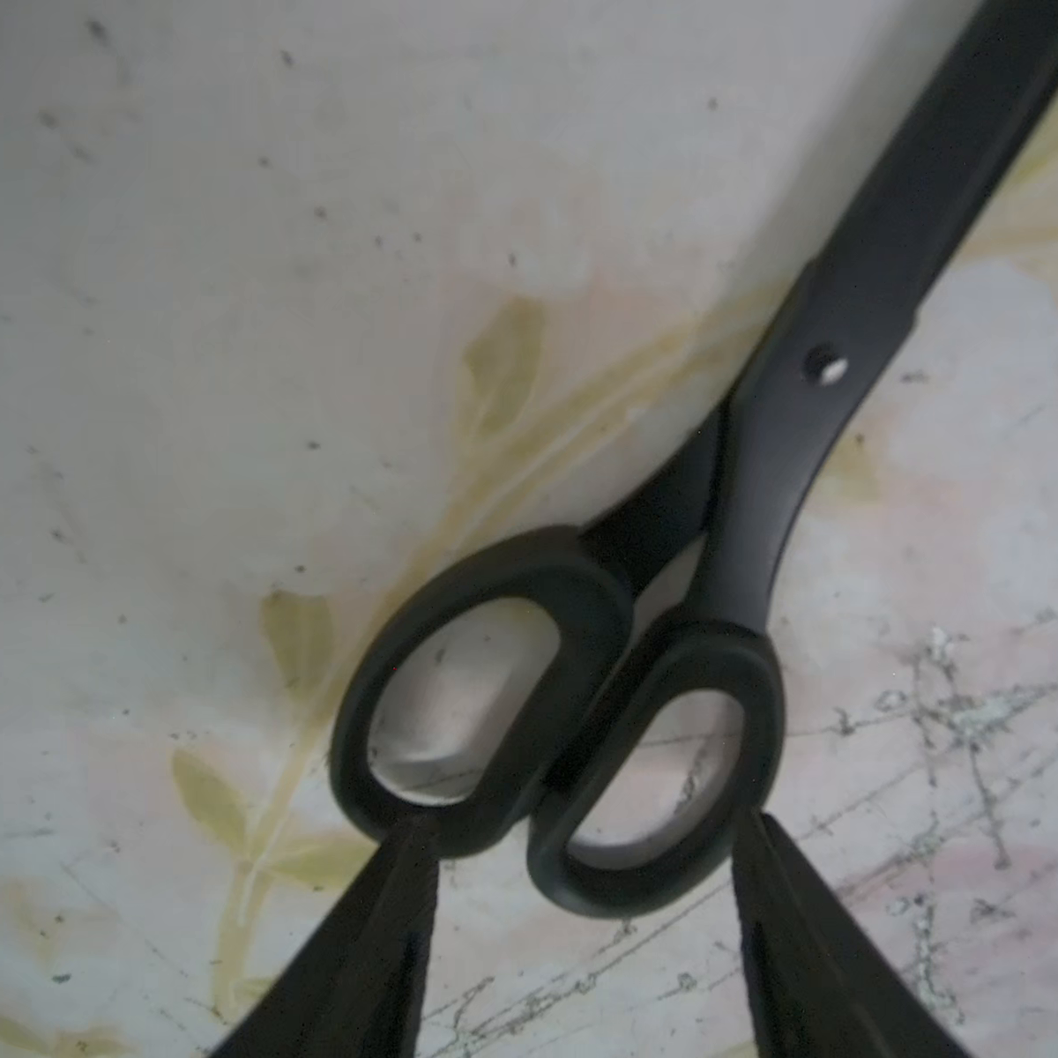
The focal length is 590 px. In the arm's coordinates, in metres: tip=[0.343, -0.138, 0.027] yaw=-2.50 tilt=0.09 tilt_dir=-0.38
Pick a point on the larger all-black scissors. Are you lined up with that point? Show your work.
Larger all-black scissors: pixel (802, 412)
Where the gripper would land: (588, 798)
Gap right in the image ≈ 0.028 m
Gap up in the image ≈ 0.065 m
Image right, in the arm's axes = (cos(yaw), sin(yaw)) = (cos(-2.50), sin(-2.50)) = (-0.801, -0.598)
Image up, in the arm's axes = (-sin(yaw), cos(yaw)) = (0.598, -0.801)
Move = gap right × image right + gap up × image up = 0.028 × (-0.801, -0.598) + 0.065 × (0.598, -0.801) = (0.016, -0.069) m
Target = tip + move = (0.343, -0.138) + (0.016, -0.069) = (0.359, -0.207) m
Distance to move = √(0.016² + (-0.069)²) = 0.071 m
Lined up (within 0.02 m)? 0.071 ≥ 0.02, so no
